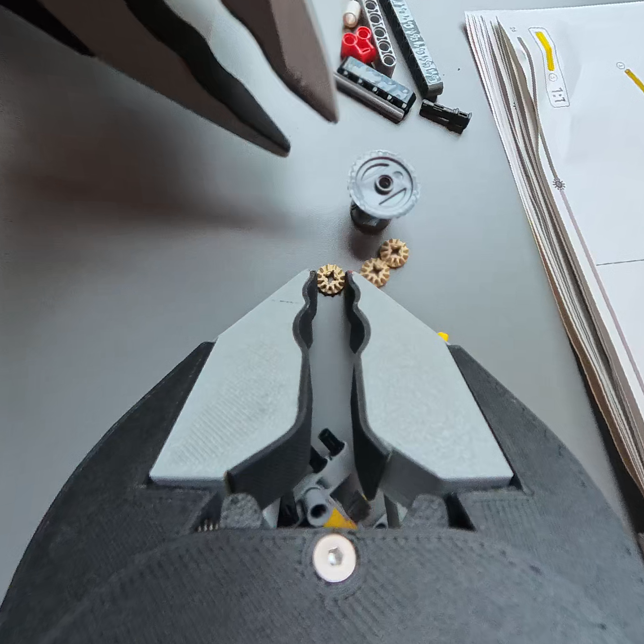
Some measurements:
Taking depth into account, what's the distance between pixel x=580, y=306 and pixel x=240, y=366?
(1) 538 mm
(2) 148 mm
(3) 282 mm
2
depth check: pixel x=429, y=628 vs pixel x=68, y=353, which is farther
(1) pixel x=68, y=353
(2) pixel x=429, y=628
1
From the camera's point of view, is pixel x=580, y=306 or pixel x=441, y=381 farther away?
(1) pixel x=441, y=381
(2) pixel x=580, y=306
2
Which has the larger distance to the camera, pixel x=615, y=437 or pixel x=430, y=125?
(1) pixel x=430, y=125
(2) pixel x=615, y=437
1
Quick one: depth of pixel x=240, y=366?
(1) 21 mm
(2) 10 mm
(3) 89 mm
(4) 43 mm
3
